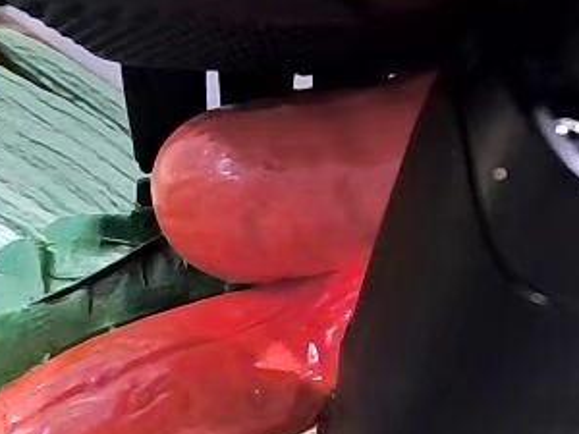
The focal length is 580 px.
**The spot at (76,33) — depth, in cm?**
7.2 centimeters

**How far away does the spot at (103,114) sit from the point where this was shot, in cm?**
58.9 centimeters

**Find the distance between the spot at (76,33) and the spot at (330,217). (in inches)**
1.5 inches

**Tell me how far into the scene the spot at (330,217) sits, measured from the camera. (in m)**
0.076 meters

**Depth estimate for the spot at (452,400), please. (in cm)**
6.2 centimeters

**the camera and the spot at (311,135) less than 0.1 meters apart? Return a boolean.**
true

